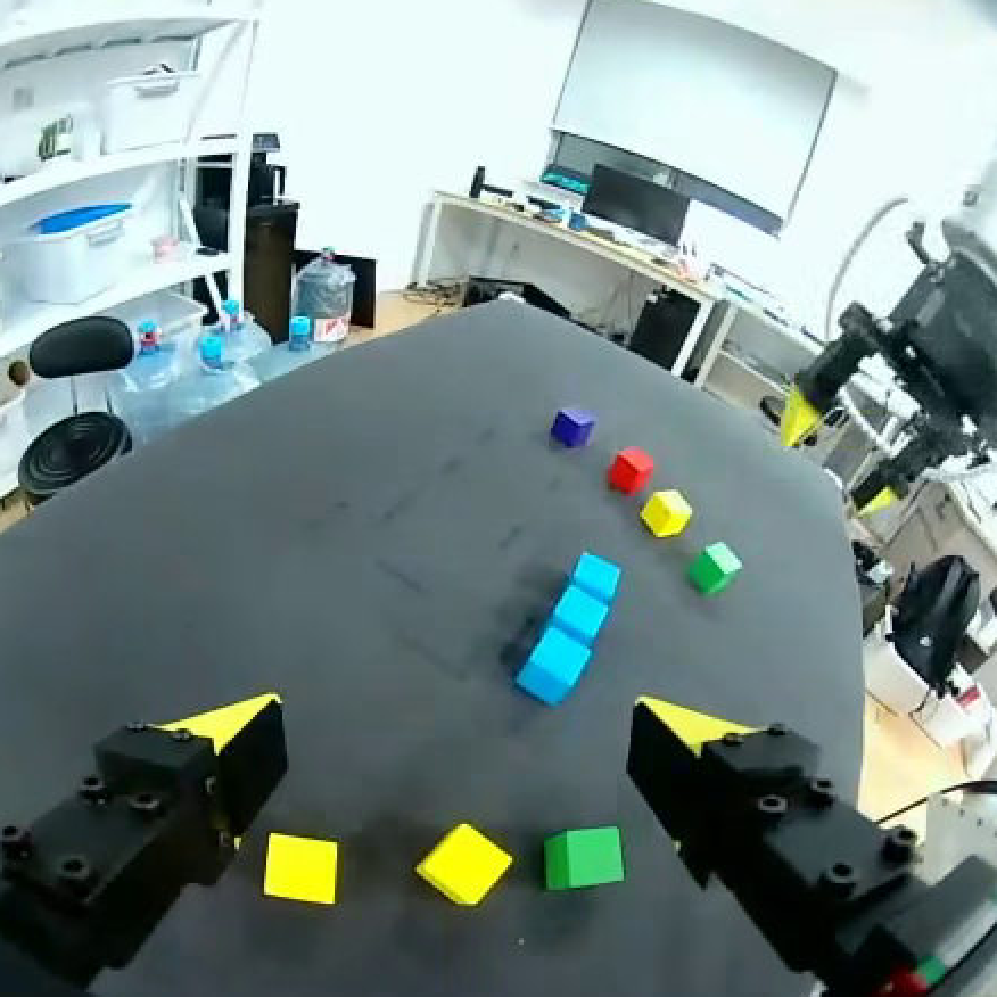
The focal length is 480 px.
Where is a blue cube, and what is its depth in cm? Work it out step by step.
Location: (554, 668)
Opposite edges: (536, 695), (570, 641)
Size in the image = sqrt((570 - 536)**2 + (695 - 641)**2) = 64 px
True size ~ 3.8 cm
Distance = focal length * true size / size in the image = 480 * 3.8 / 64 = 28.5 cm
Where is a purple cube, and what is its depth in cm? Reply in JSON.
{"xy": [574, 426], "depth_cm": 46.5}
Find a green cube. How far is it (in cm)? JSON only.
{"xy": [583, 859], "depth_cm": 18.5}
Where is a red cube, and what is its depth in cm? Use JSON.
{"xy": [629, 472], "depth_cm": 43.4}
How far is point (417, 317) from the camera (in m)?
2.489
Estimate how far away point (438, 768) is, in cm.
23.6
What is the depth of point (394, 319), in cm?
240.7
